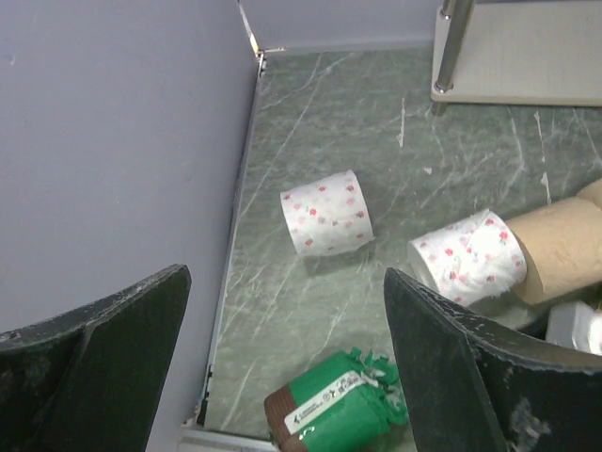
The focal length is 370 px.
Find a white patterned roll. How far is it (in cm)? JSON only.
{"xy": [471, 261], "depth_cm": 45.8}
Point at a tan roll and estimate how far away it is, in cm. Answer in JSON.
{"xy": [559, 235], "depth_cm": 45.0}
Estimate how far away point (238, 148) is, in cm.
69.6
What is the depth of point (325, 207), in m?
0.52
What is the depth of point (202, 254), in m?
0.57
